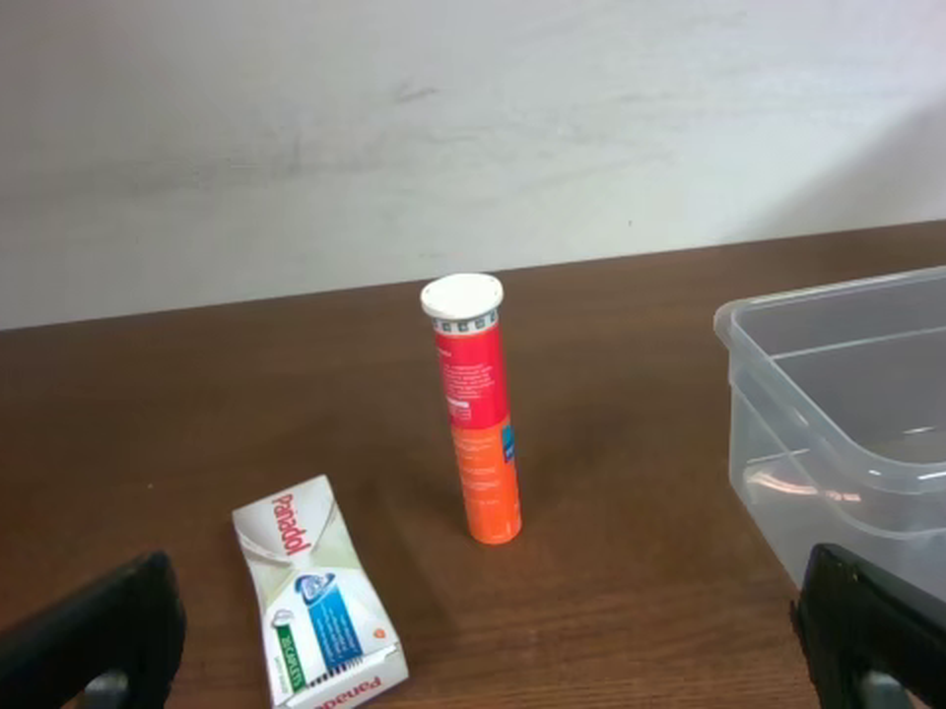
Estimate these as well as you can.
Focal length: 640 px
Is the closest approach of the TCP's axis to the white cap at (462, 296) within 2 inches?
yes
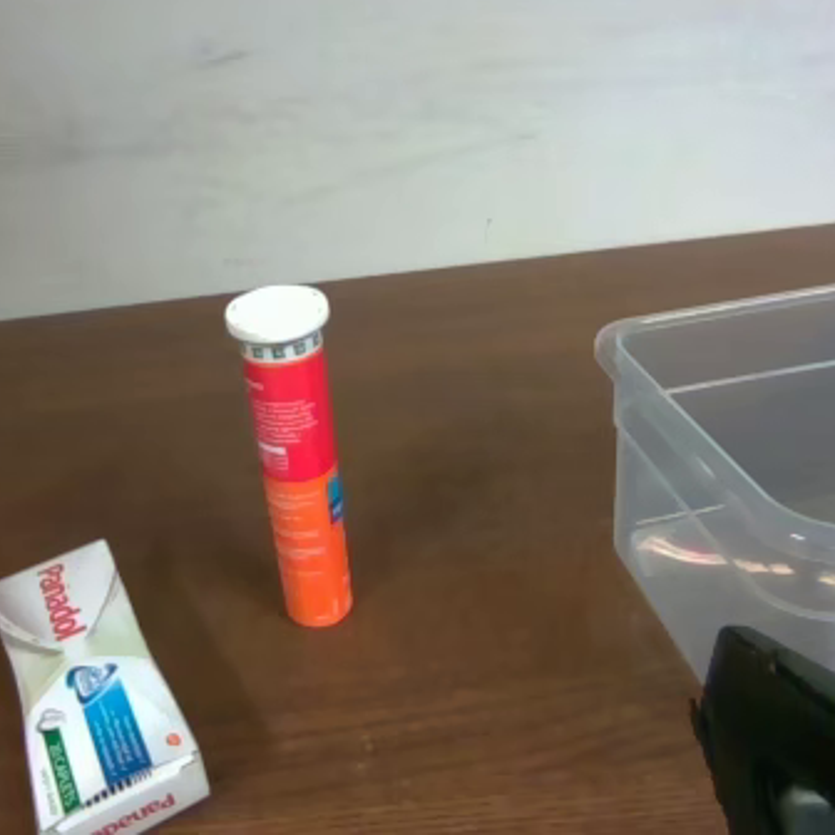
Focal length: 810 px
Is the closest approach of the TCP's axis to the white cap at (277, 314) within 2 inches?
yes
